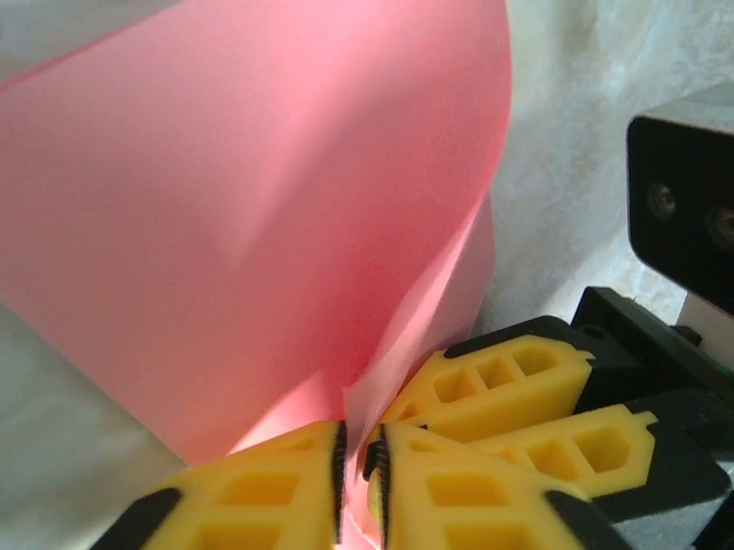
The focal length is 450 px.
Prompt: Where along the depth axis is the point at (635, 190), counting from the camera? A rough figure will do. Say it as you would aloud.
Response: Twelve centimetres

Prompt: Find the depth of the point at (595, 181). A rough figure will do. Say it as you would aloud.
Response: Eighteen centimetres

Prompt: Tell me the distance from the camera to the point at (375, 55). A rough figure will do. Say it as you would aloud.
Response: Eight centimetres

